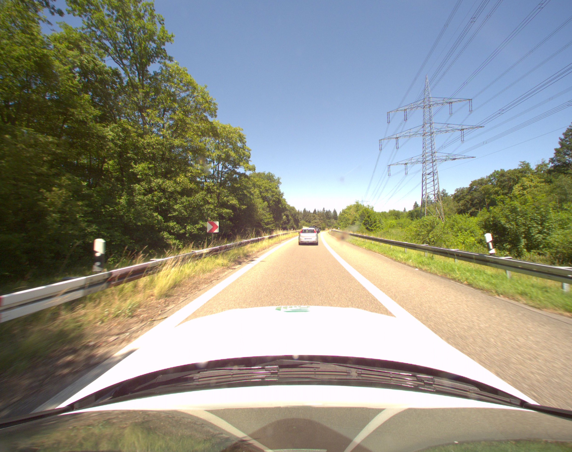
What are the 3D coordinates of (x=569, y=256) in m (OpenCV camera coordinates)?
(12.72, 1.44, 9.73)

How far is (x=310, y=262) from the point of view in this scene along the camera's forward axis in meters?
9.28

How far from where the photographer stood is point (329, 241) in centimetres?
2281

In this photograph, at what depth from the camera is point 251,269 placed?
776 centimetres

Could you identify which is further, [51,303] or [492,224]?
[492,224]

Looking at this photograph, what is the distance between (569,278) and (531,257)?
9.34 meters

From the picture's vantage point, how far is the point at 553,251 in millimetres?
10487

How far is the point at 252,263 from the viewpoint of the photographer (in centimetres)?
900

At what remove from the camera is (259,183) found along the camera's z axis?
40767 mm

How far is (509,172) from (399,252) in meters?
89.7

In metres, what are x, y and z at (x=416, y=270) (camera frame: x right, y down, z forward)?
(4.38, 1.59, 7.44)

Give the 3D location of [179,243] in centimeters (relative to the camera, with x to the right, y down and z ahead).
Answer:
(-770, 128, 1497)

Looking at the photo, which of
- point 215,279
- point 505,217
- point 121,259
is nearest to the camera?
point 215,279

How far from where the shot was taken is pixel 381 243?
15948mm

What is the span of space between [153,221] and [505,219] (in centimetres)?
2053

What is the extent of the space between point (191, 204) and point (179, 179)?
1.98 metres

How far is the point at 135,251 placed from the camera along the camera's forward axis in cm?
1221

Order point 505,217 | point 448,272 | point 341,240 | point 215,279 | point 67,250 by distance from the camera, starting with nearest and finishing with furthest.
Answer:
point 215,279, point 448,272, point 67,250, point 505,217, point 341,240

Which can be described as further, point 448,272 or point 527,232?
point 527,232

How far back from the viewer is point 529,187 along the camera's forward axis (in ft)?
165

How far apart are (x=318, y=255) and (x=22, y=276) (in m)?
11.5

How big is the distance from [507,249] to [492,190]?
79.8 meters
